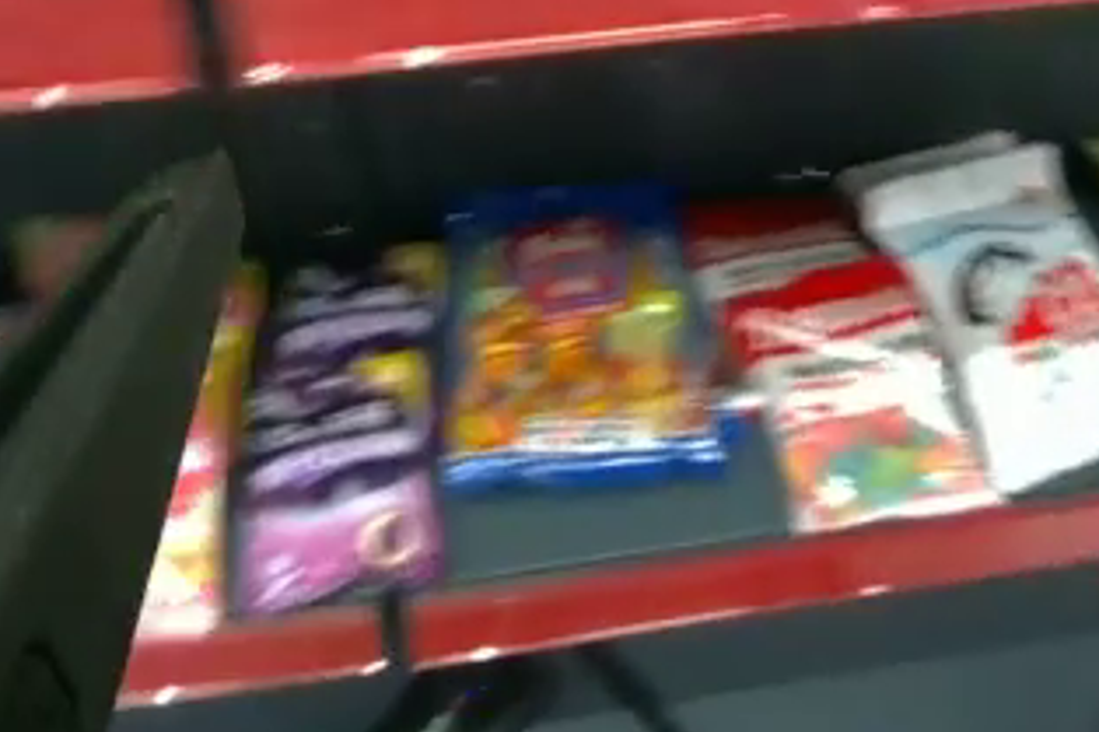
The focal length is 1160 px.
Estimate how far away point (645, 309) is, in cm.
72.8
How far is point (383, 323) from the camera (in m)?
0.74
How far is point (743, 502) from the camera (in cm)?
66.7
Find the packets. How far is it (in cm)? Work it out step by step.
Pixel: (575, 355)
Edge pixels: (445, 345), (721, 329)
Apparent size = √((721 - 445)² + (345 - 329)²) = 276 px
Real size ≈ 17.2 cm
Depth = focal length × real size / apparent size = 1160 × 17.2 / 276 = 72.3 cm
